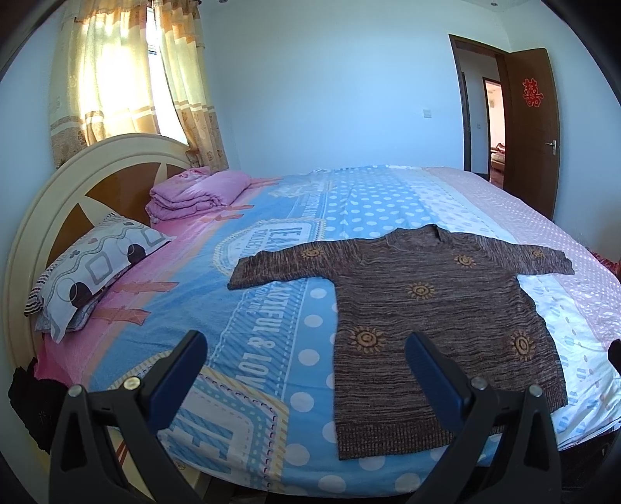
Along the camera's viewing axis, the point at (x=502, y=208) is 67 centimetres out.
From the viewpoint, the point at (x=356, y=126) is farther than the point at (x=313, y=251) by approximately 148 centimetres.
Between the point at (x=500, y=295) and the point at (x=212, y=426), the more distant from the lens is the point at (x=500, y=295).
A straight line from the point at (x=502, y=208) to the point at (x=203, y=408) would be 109 centimetres long.
